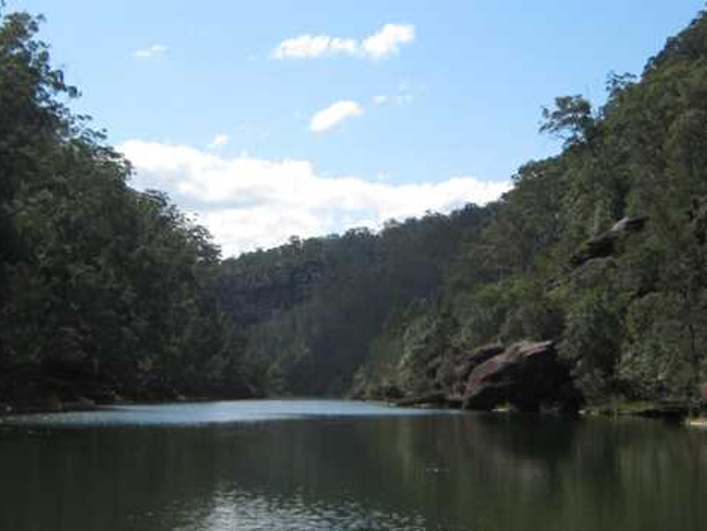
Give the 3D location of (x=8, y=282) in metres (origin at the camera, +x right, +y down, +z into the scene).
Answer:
(-21.48, 1.02, 77.27)

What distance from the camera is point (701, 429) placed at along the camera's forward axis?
55.2 metres

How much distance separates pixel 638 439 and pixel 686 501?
2261cm

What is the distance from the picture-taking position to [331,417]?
78.0 metres

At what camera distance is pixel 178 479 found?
1178 inches

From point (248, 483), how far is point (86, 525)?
340 inches

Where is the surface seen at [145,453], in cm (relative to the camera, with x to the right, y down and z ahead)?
(-634, 572, 3787)

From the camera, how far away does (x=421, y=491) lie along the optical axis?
28096 millimetres

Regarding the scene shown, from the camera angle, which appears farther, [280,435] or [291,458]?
[280,435]

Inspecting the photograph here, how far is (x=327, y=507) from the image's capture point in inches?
971

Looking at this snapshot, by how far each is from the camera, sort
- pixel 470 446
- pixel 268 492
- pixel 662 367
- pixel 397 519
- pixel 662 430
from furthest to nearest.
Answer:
pixel 662 367 > pixel 662 430 > pixel 470 446 > pixel 268 492 > pixel 397 519

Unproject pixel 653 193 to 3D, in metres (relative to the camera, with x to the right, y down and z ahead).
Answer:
(19.24, -4.63, 79.56)

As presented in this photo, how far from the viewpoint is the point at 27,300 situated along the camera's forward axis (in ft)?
254

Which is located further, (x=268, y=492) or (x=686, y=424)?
(x=686, y=424)

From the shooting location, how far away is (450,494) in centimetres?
2745

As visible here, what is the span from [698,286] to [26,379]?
138 feet

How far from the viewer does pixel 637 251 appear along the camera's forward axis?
77996 mm

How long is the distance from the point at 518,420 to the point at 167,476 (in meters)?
43.1

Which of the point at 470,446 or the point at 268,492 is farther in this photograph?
the point at 470,446

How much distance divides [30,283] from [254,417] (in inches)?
688

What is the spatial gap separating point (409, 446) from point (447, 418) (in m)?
30.2

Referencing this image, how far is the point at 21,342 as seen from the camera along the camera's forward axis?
75204mm

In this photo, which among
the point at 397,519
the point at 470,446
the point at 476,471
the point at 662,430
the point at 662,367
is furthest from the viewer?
the point at 662,367
